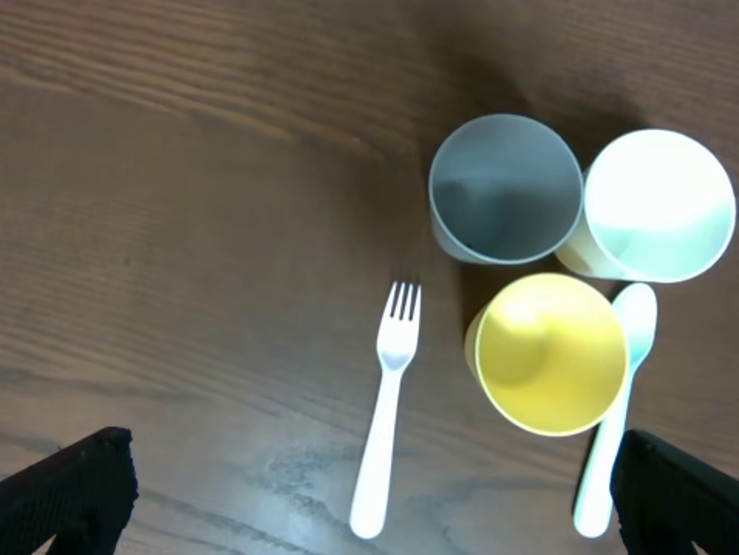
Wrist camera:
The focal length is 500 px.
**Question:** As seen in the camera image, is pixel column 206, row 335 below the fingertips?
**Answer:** No

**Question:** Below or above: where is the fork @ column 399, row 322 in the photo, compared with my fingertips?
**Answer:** Above

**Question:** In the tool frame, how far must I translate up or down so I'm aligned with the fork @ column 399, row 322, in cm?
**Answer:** 9.6 centimeters down

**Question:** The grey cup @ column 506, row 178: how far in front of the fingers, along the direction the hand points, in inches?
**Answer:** 9.3 inches

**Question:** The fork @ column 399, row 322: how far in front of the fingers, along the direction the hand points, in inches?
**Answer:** 8.2 inches

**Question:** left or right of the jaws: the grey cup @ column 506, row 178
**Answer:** Right

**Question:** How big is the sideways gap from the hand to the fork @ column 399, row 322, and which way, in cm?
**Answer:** 2.1 centimeters right

